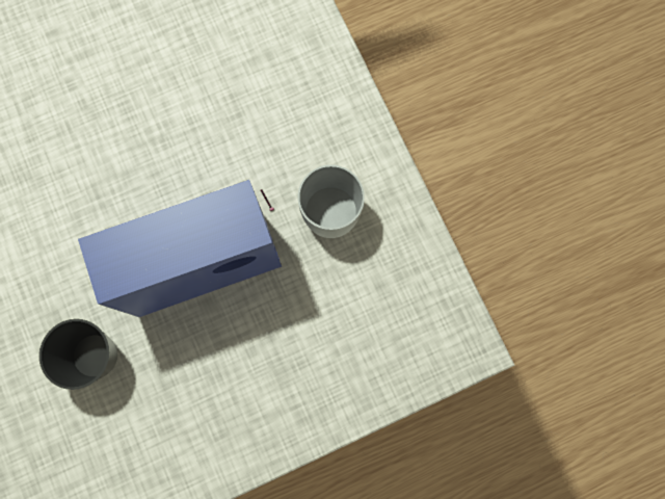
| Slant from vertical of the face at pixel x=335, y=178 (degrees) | 4 degrees |
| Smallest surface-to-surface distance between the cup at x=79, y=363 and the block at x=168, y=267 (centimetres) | 3 centimetres |
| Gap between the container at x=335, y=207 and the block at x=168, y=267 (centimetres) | 5 centimetres |
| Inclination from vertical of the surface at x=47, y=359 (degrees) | 10 degrees |
